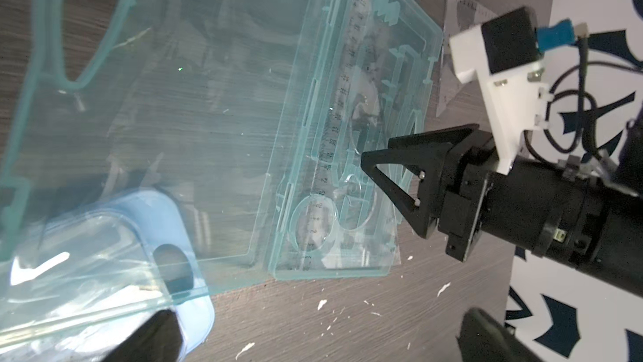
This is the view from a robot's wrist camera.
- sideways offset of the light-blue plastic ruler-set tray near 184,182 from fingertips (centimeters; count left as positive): 7.9
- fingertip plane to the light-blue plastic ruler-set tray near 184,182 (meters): 0.097
